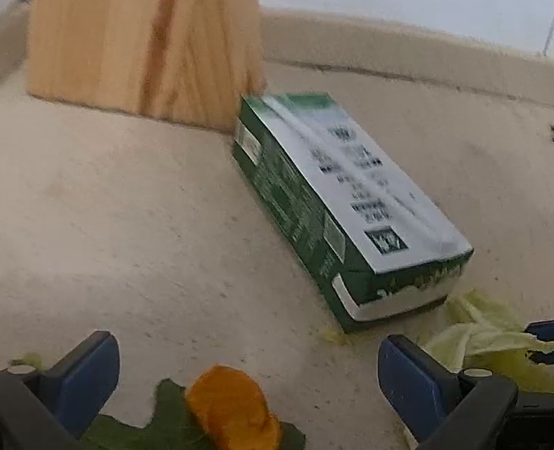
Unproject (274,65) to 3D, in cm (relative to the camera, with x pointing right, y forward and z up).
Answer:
(-0.1, 40.2, 12.5)

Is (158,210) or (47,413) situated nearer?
(47,413)

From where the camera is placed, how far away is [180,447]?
0.17m

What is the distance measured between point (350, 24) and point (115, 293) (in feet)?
0.92

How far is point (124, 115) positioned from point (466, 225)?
0.22m

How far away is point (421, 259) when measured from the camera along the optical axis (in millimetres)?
198

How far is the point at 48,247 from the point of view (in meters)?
0.24

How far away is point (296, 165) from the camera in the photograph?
9.05 inches

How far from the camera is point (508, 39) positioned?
0.40 metres

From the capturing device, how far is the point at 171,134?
0.32 m

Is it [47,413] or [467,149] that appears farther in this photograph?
[467,149]

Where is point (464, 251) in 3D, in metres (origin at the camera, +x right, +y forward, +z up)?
(0.077, 0.208, -0.011)

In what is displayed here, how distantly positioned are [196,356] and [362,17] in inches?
12.01

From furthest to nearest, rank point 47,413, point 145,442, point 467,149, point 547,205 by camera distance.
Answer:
point 467,149, point 547,205, point 145,442, point 47,413

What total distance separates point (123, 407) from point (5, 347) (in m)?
0.06

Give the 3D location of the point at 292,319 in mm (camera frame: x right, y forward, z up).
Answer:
(7, 223, -40)

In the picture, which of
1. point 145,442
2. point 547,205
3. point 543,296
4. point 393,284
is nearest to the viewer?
point 145,442

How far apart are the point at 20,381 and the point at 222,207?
0.18 meters

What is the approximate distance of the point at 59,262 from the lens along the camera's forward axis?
23.0 cm

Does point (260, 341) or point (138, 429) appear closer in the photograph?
point (138, 429)

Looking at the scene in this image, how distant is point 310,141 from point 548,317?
149 millimetres

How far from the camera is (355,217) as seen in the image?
21.0 centimetres

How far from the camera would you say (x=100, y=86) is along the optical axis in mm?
317
